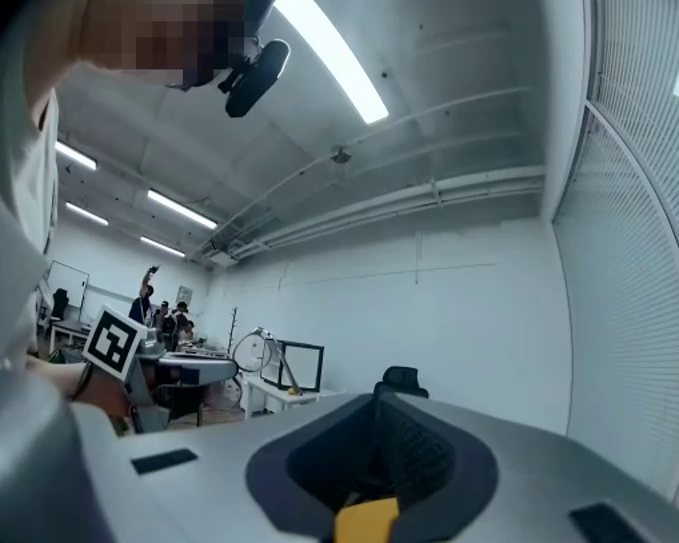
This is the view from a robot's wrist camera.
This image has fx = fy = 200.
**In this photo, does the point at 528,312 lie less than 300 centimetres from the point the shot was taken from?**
yes

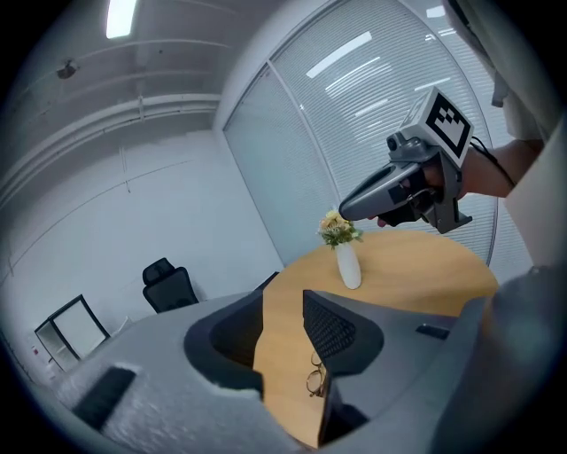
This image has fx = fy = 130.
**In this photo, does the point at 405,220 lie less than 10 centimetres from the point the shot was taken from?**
no

